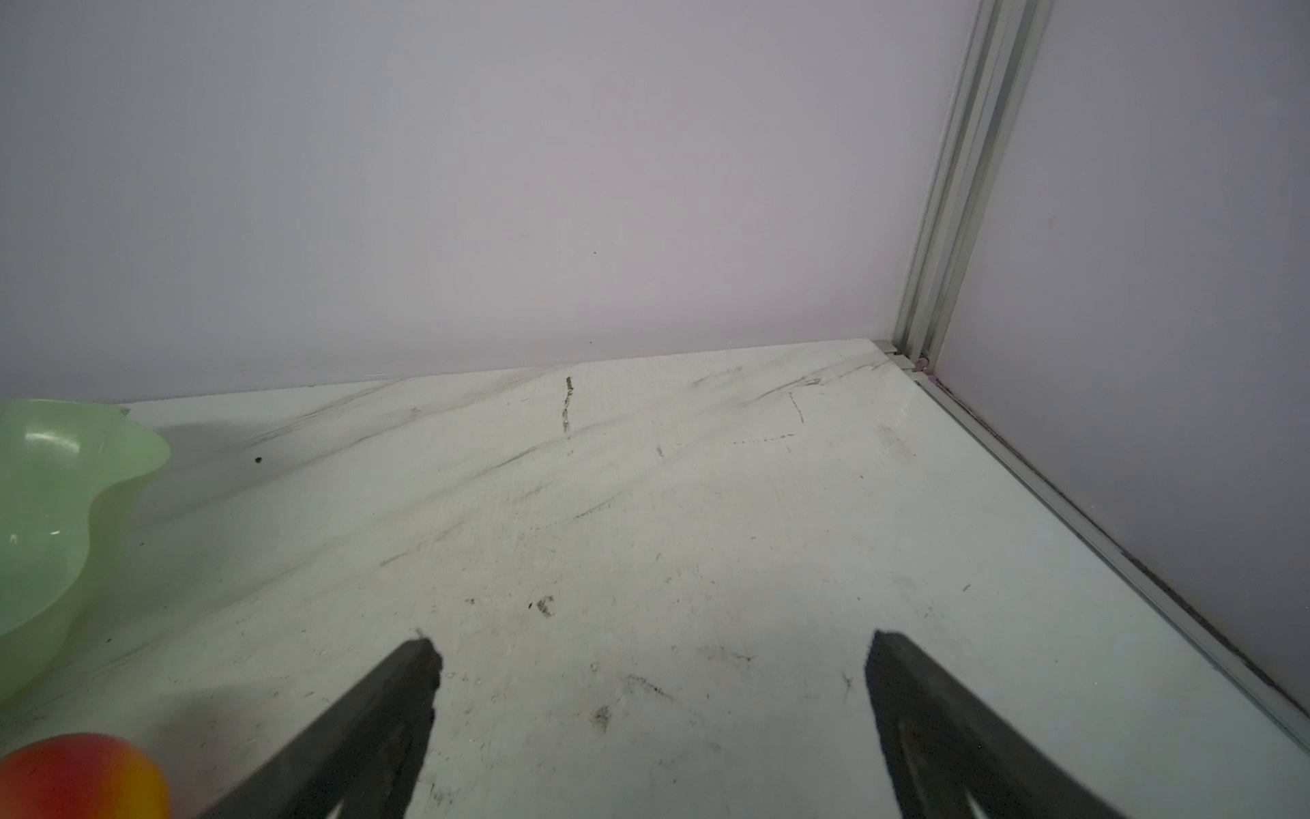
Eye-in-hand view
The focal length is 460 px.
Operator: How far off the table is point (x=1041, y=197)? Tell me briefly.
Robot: It's 12.2 centimeters up.
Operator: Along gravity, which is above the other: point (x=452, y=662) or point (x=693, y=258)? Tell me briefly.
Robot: Point (x=693, y=258) is higher.
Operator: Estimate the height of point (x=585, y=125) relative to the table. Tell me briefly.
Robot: It's 16.9 centimeters up.
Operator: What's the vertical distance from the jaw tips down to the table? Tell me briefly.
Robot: The drop is 10.7 centimeters.
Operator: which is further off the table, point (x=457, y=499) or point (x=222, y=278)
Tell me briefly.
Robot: Point (x=222, y=278) is higher.
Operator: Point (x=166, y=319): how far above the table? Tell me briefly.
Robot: It's 4.9 centimeters up.
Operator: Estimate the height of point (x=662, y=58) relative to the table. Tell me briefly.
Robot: Its height is 20.7 centimeters.
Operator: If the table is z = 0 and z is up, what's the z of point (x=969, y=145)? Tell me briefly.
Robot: It's 14.7 centimeters up.
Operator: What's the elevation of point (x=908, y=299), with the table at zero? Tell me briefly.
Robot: It's 2.3 centimeters up.
